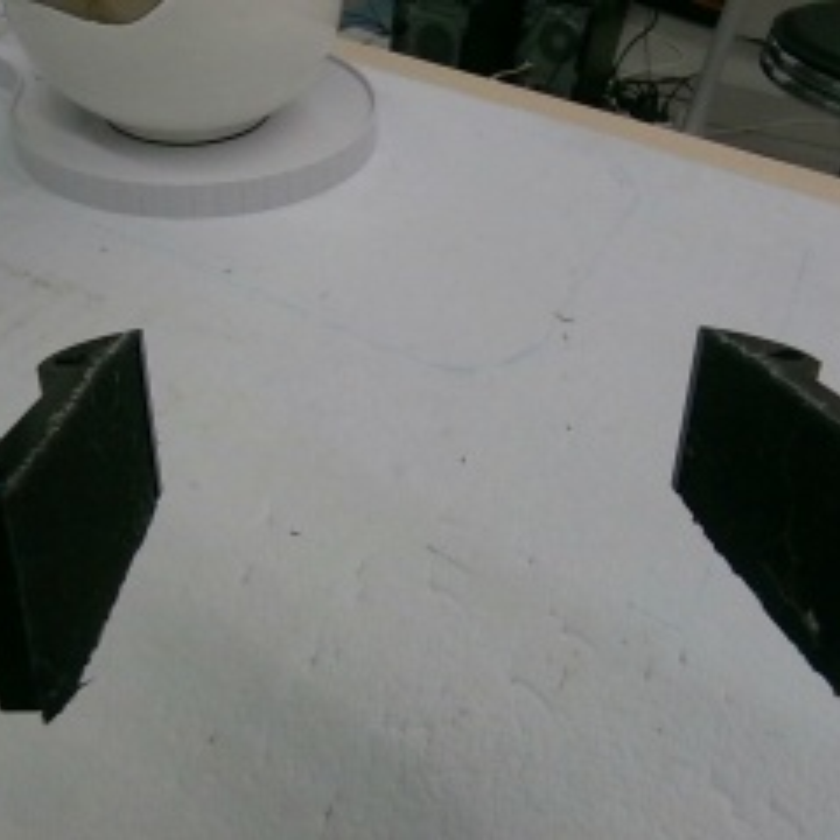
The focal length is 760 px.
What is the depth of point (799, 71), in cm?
87.0
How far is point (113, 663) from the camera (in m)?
0.174
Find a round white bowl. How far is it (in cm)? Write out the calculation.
Location: (183, 75)
Endpoints: (40, 71), (320, 71)
Size in the image = 320 - 40 = 280 px
Actual size ≈ 11.0 cm
Depth = focal length * actual size / size in the image = 760 * 11.0 / 280 = 29.9 cm
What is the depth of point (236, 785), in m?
0.157
